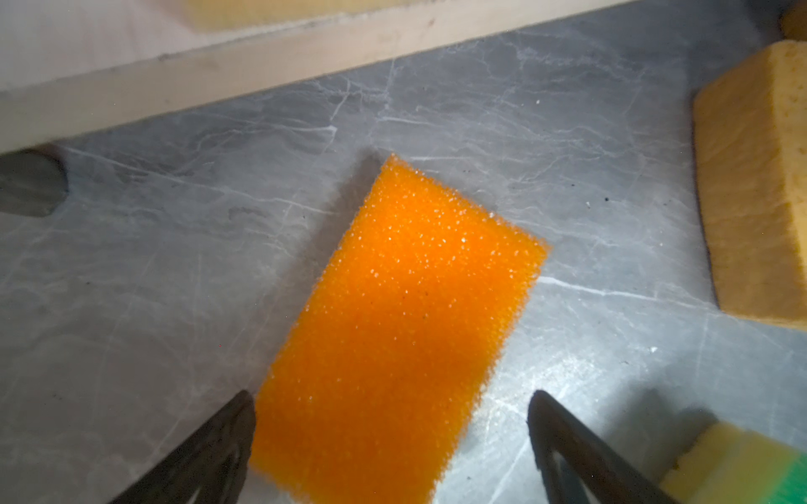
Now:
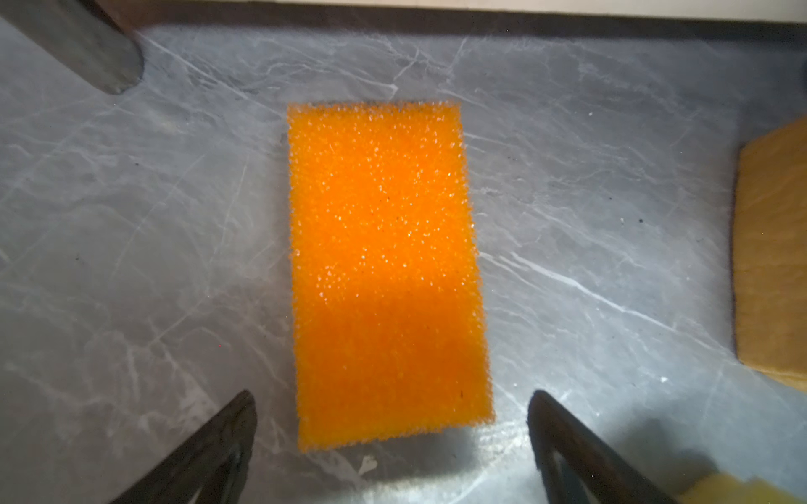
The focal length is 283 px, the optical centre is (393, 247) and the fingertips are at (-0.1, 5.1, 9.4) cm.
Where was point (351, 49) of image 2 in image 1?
[279, 99]
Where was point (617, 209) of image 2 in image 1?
[581, 194]
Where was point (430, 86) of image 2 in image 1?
[369, 117]
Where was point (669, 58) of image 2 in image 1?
[607, 19]
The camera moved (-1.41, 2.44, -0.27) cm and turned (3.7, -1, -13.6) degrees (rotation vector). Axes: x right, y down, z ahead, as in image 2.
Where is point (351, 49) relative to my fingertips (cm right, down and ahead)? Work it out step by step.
In image 1: (279, 99)
Lens distortion: small
With the camera's turn undone = (279, 99) rotated by (-3.7, 1, 13.6) degrees = (323, 101)
Shift in y = 101 - 49 = 52 px
Pixels from centre = 101 - 247 = -146 px
Depth = (focal length * move down - pixels from centre * move ahead) / shift = (283 * 2.44 - (-146) * (-0.27)) / 52 = (690.52 - 39.42) / 52 = 651.1 / 52 = 12.5 cm
Right of the camera ~ -1.8 cm
Down from the camera ~ -8.2 cm
Offset = (right, down, depth) - fingertips = (-1.8, -8.2, 12.5) - (-0.1, 5.1, 9.4) = (-1.7, -13.3, 3.1) cm
Is that point where the fingertips would close? no
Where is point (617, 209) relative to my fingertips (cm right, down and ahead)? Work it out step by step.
In image 1: (581, 194)
Lens distortion: small
With the camera's turn undone = (581, 194) rotated by (-3.7, 1, 13.6) degrees = (592, 258)
Shift in y = 258 - 209 = 49 px
Pixels from centre = 258 - 247 = 11 px
Depth = (focal length * move down - pixels from centre * move ahead) / shift = (283 * 2.44 - 11 * (-0.27)) / 49 = (690.52 - (-2.97)) / 49 = 693.49 / 49 = 14.2 cm
Right of the camera = (x - centre x) * depth / focal length = (617 - 393) * 14.2 / 283 = 11.2 cm
Down from the camera = (y - centre y) * depth / focal length = (209 - 247) * 14.2 / 283 = -1.9 cm
Offset = (right, down, depth) - fingertips = (11.2, -1.9, 14.2) - (-0.1, 5.1, 9.4) = (11.3, -7.0, 4.8) cm
Is that point where the fingertips would close? no
